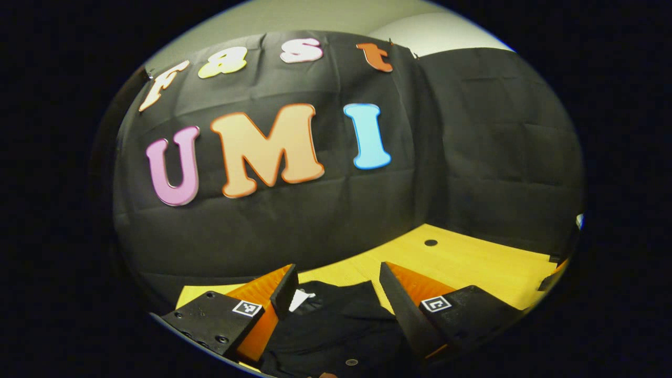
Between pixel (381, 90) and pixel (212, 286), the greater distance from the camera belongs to pixel (381, 90).
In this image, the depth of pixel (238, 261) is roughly 449 mm.
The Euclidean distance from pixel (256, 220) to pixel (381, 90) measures 777 mm.
